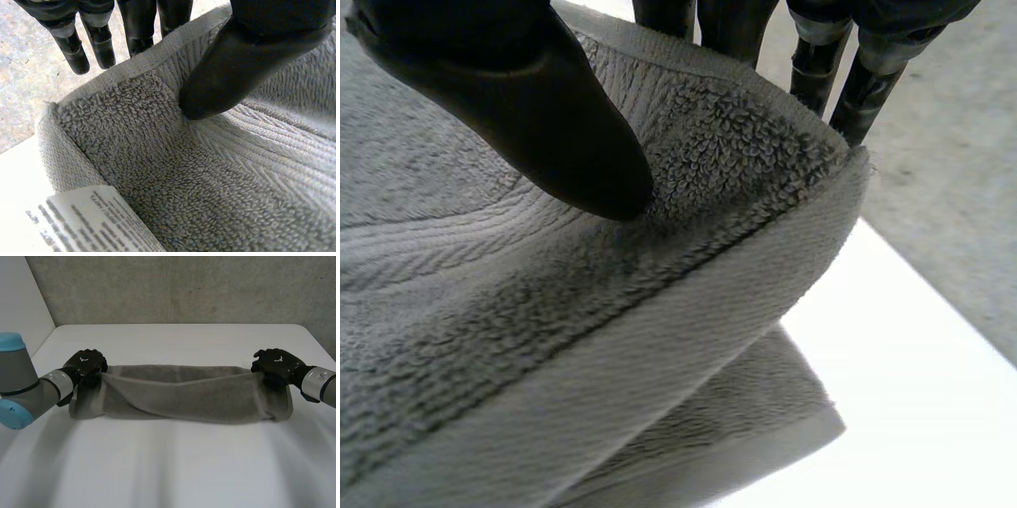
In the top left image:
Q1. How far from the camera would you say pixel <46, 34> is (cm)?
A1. About 46.9 cm.

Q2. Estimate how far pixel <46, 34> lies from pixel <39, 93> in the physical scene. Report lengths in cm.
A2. About 13.6 cm.

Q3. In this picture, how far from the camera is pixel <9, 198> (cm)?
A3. About 31.4 cm.

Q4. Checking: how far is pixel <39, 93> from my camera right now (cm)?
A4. About 48.7 cm.

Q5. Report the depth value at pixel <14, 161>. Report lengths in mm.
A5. About 411 mm.

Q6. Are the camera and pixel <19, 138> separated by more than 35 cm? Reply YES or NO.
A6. YES.

